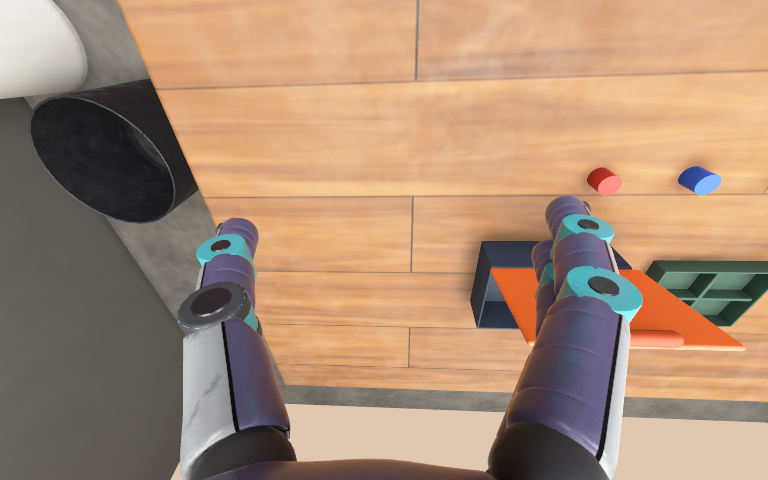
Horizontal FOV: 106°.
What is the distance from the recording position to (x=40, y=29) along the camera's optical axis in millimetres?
948

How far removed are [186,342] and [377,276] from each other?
425 millimetres

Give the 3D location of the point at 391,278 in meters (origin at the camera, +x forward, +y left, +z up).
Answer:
(0.494, -0.013, -0.065)

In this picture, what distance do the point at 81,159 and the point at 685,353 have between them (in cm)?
180.4

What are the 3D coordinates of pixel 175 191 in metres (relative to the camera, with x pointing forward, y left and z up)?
(0.970, 0.689, 0.160)

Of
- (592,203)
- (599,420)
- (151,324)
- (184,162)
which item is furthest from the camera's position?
(151,324)

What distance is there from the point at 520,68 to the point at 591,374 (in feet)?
1.139

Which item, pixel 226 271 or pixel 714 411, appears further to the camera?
pixel 714 411

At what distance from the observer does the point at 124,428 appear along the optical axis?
1.623 metres

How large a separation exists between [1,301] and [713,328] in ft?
6.473

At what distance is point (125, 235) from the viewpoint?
158.3 centimetres

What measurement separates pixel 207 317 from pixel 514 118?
36.5 cm

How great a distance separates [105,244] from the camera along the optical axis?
1.516 meters

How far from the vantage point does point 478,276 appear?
1.497 feet

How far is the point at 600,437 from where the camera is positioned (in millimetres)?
43

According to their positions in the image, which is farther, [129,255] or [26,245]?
[129,255]

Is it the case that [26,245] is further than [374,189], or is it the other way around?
[26,245]

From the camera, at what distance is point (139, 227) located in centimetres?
154.6

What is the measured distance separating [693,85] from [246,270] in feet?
1.517

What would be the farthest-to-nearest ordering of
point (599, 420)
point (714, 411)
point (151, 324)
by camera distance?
point (714, 411) → point (151, 324) → point (599, 420)

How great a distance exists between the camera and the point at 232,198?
420 millimetres

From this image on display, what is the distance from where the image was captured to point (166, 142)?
0.924m

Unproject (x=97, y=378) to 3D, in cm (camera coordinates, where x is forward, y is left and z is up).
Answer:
(147.9, 144.3, -69.8)
